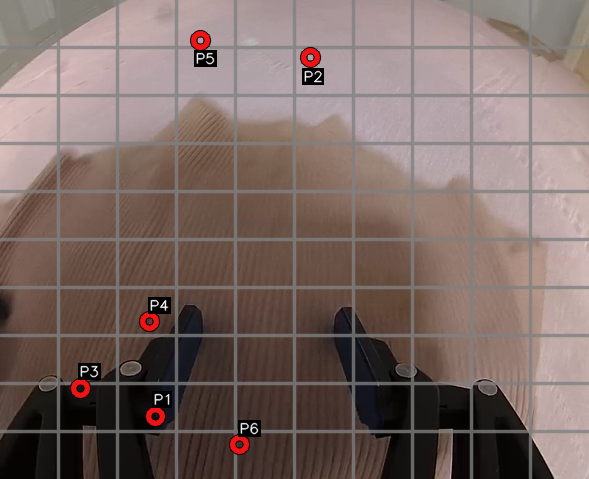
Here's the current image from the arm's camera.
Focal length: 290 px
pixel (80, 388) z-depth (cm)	6
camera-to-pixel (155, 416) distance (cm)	6
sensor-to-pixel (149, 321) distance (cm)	13
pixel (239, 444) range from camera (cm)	10
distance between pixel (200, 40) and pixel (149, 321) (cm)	38
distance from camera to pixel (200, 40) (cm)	32
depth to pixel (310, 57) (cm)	30
